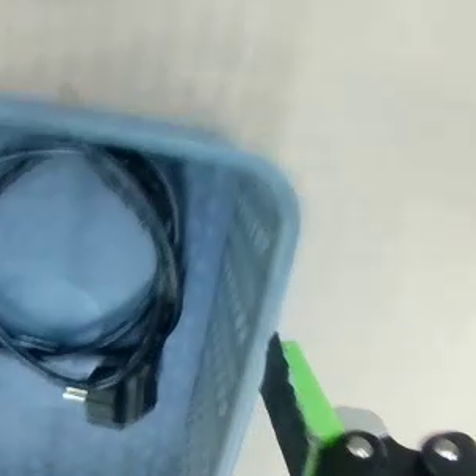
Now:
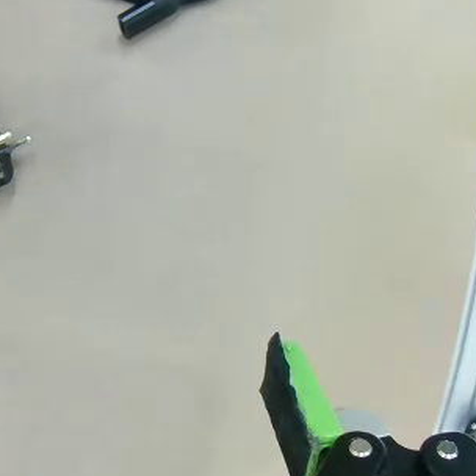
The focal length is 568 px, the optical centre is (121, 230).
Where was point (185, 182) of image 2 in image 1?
out of view
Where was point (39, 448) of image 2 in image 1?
[364, 185]
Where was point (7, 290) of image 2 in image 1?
[341, 15]
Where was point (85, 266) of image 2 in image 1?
out of view
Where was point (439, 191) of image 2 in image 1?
out of view
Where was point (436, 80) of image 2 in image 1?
out of view
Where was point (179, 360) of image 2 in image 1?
out of view
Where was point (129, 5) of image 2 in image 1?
out of view
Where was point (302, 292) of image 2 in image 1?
out of view
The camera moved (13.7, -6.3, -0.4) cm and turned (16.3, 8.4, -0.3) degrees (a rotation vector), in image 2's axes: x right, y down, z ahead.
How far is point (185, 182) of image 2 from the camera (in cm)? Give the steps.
Match in image 1: out of view, so can't triangulate
Estimated depth ≈ 30.5 cm
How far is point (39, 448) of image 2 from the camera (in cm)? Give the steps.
Match in image 1: (364, 185)
Lens distortion: too large to triangulate
Estimated depth ≈ 30.8 cm
